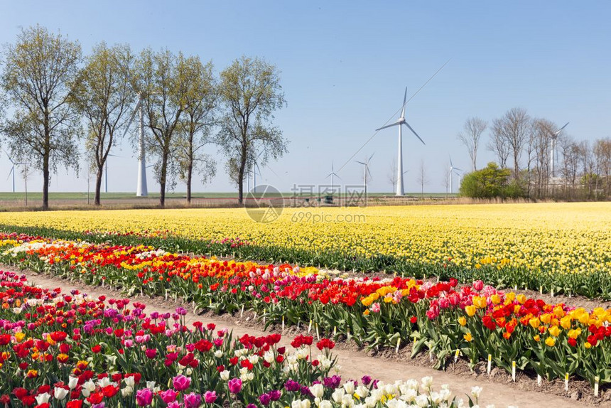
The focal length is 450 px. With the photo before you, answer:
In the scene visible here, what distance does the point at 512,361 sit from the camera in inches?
191

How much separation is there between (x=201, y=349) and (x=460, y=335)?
3220 mm

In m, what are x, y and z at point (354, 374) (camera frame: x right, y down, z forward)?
(0.57, 1.96, 5.17)

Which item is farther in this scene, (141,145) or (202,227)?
(141,145)

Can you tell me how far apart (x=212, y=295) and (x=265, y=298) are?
51.3 inches

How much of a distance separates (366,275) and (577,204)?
59212 millimetres

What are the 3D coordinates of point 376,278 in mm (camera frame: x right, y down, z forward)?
(1226, 1300, 7809)

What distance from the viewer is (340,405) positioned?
3.32 m

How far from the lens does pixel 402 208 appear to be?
48.0 metres

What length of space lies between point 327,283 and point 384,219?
1928 cm

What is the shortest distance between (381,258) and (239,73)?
156ft

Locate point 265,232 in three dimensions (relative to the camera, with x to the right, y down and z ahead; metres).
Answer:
(-1.65, 1.15, 18.47)

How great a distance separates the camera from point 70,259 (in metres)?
11.5

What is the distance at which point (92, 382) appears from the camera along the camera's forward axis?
3475 millimetres

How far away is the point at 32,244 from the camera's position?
1413 cm

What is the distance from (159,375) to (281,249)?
8631 mm

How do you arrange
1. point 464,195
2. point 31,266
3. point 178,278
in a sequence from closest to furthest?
1. point 178,278
2. point 31,266
3. point 464,195

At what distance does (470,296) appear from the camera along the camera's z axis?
18.9 ft

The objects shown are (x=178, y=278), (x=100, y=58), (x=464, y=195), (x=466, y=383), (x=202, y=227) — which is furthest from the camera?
(x=464, y=195)

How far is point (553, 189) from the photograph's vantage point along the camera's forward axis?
73688 millimetres

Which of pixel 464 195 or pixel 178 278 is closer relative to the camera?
pixel 178 278

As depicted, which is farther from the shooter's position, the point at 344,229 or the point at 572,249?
the point at 344,229

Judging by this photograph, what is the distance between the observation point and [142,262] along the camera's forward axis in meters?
9.43
